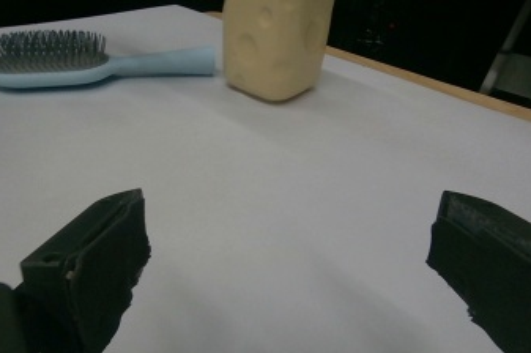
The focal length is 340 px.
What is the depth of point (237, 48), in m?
0.322
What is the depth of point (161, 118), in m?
0.305
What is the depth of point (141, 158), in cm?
25.7
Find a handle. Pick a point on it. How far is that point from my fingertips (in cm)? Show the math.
Where the fingertips would meet: pixel (279, 215), depth ≈ 11.2 cm
Handle: pixel (189, 62), depth ≈ 36.6 cm
Ahead = object depth - fingertip depth = 36.6 - 11.2 = 25.4 cm
Right of the fingertips ≈ -7.6 cm
Down from the fingertips ≈ -14.5 cm
Total distance = sqrt(ahead^2 + right^2 + down^2) = sqrt(25.4^2 + (-7.6)^2 + (-14.5)^2) = 30.2 cm
